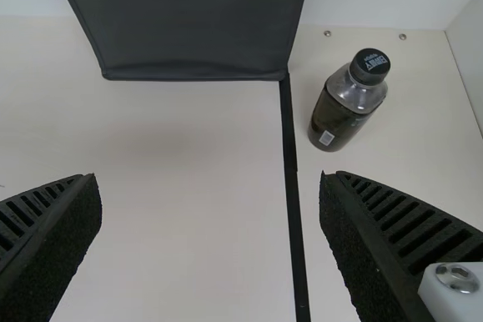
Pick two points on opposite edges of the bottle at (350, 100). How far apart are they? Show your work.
Physical size ≈ 6.6 cm
Edges: (326, 81), (370, 116)
Size in pixels = sqrt((370 - 326)^2 + (116 - 81)^2) = 56 px
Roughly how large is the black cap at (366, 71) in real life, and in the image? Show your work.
Physical size ≈ 4.2 cm
Edges: (360, 83), (379, 51)
Size in pixels = sqrt((379 - 360)^2 + (83 - 51)^2) = 37 px
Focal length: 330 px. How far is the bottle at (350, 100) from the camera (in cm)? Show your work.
Depth = focal length * physical size / size in pixels = 330 * 6.6 / 56 = 38.9 cm
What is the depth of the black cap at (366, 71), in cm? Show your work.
Depth = focal length * physical size / size in pixels = 330 * 4.2 / 37 = 37.5 cm
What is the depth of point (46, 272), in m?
0.080
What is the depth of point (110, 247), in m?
0.416
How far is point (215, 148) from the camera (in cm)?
48.3
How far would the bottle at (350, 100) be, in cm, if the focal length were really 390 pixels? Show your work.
Depth = focal length * physical size / size in pixels = 390 * 6.6 / 56 = 46.0 cm
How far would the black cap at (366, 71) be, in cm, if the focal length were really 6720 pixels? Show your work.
Depth = focal length * physical size / size in pixels = 6720 * 4.2 / 37 = 762.8 cm
